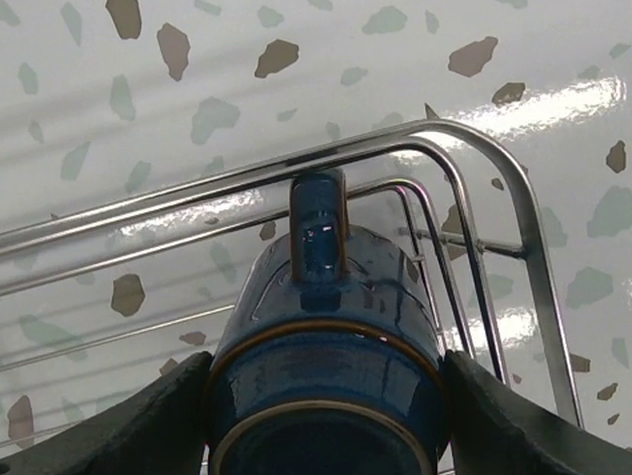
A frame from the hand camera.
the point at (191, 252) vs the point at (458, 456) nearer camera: point at (458, 456)
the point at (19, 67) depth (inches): 9
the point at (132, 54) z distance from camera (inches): 8
